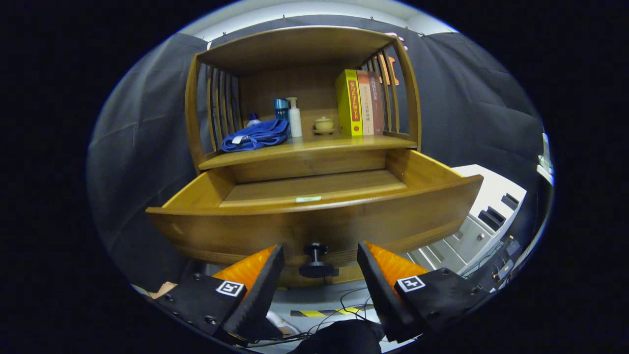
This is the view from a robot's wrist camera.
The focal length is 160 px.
Is the blue cloth near (256, 136) nearer to the point the photo was taken from than the small pot near (323, 124)? Reply YES or NO.
Answer:
YES
Length of the straight line joining the countertop near (309, 145) and the blue cloth near (256, 136), in mm?
Answer:
162
camera to the spot at (408, 97) distance pls
(in mm)
Answer:
299
For this image, determine the depth of the countertop near (309, 145). (in mm)
Answer:
357
Measured from the camera, is the spot at (337, 206) farther than the spot at (237, 291)? Reply YES or NO.
Answer:
YES
Find the depth of the spot at (410, 177). (in mm)
Answer:
350
distance the spot at (408, 97) and the spot at (409, 86)
(in mm)
Answer:
33
